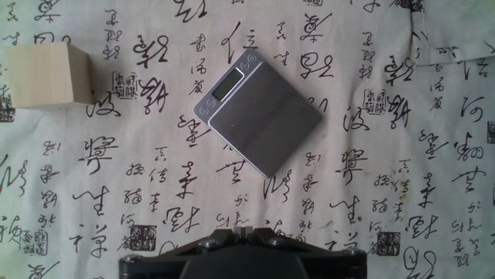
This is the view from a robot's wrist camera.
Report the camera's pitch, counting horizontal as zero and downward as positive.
84°
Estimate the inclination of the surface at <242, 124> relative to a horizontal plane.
2°
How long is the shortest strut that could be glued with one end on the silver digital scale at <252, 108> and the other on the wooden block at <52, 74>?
111 millimetres
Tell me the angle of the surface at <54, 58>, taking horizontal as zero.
2°
